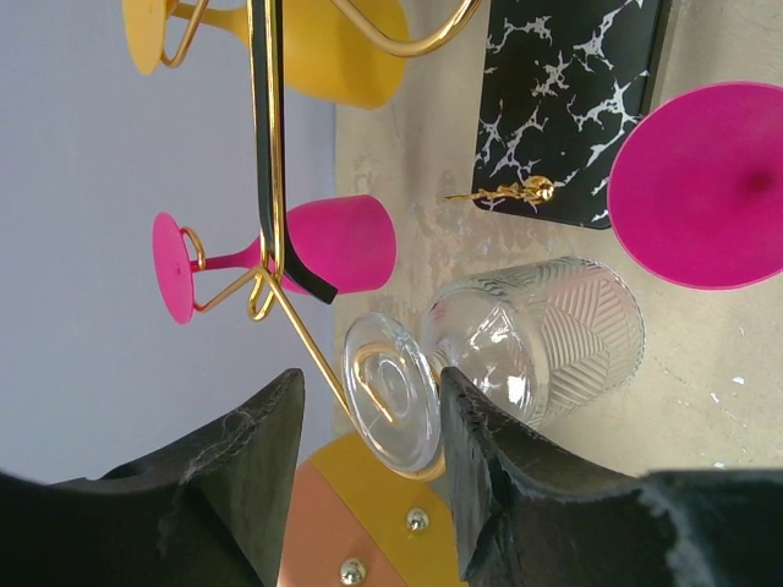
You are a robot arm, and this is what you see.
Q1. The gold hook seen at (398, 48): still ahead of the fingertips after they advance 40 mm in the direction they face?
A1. yep

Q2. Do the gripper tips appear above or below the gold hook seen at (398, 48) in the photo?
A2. below

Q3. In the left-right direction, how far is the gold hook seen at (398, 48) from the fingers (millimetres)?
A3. right 9

